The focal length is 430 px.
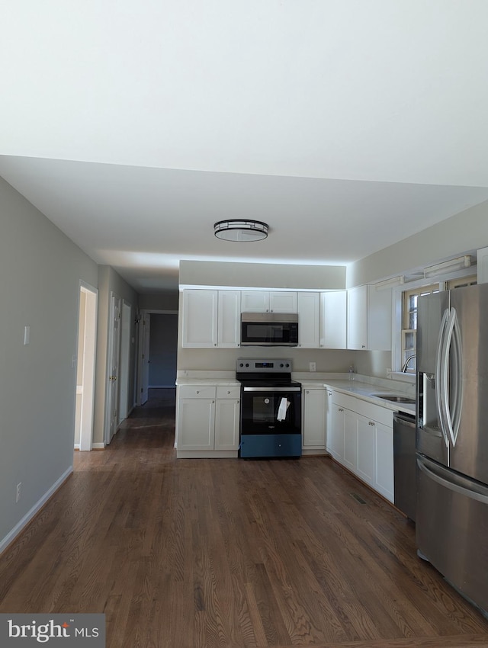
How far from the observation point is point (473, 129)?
173 centimetres

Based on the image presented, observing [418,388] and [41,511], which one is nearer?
[418,388]

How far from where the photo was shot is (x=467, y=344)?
230 cm

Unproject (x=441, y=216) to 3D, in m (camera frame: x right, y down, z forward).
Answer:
(1.45, -0.79, 3.16)

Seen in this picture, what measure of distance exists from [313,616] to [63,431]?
2883 mm

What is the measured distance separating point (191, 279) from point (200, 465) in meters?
2.15

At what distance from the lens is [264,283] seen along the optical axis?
5277 mm

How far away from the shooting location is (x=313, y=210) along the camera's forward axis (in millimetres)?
3119

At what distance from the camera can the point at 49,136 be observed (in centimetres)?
184

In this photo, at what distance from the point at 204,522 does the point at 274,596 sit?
3.40 ft

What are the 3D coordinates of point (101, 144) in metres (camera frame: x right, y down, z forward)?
(-0.63, -0.79, 1.90)

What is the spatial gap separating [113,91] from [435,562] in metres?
2.86

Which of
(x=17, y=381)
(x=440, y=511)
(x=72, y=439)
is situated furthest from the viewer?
(x=72, y=439)

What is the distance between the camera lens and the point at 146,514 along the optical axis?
132 inches

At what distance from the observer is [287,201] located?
116 inches

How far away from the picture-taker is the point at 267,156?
2.00 m

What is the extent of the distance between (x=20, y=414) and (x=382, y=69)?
294 centimetres

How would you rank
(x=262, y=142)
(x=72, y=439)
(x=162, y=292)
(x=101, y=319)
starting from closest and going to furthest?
1. (x=262, y=142)
2. (x=72, y=439)
3. (x=101, y=319)
4. (x=162, y=292)

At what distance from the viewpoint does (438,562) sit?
2453mm

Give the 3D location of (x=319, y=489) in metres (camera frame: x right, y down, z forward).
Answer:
(0.70, 1.55, 4.02)

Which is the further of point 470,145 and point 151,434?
point 151,434

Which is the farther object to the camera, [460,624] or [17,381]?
[17,381]

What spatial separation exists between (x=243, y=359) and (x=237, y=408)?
0.78 m
